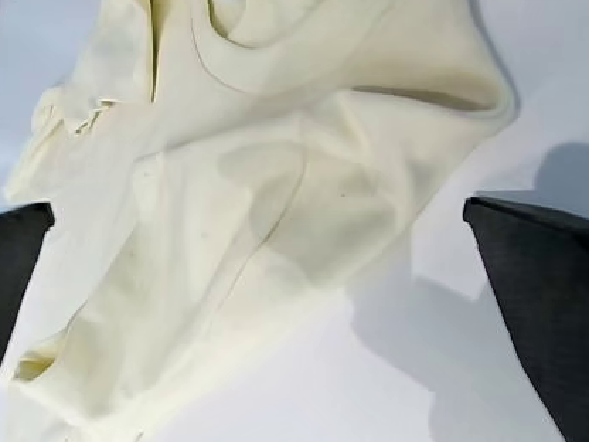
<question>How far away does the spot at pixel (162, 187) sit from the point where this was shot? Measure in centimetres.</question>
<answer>19.1</answer>
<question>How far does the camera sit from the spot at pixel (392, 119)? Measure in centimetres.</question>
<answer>10.7</answer>
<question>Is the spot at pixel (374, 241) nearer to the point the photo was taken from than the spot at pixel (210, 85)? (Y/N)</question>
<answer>Y</answer>
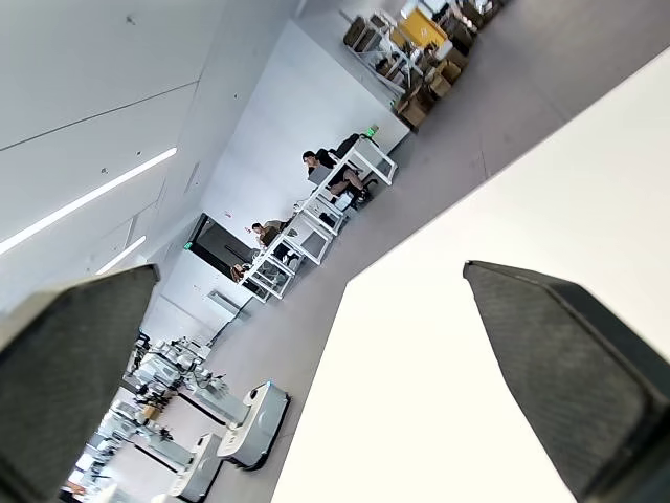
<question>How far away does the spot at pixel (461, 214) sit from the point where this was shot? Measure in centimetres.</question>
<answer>56.0</answer>
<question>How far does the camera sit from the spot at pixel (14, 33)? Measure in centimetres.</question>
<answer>155.4</answer>
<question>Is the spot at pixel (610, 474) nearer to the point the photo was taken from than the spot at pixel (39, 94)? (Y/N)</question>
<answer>Y</answer>
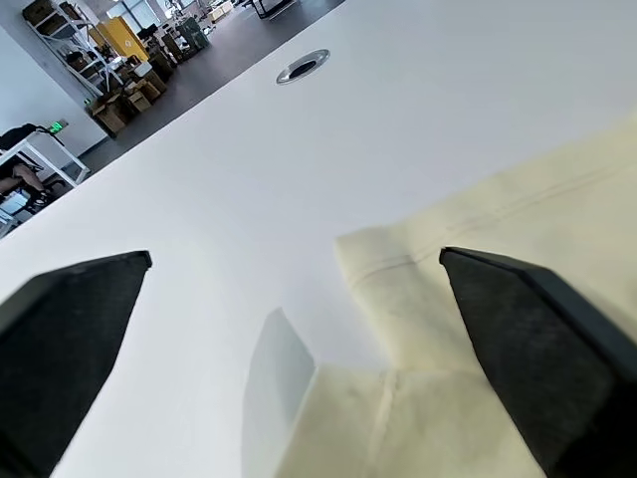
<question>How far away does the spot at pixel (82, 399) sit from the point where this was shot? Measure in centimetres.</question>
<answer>6.8</answer>
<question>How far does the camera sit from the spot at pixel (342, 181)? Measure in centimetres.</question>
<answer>18.2</answer>
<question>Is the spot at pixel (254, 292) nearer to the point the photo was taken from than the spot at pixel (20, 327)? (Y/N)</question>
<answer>N</answer>
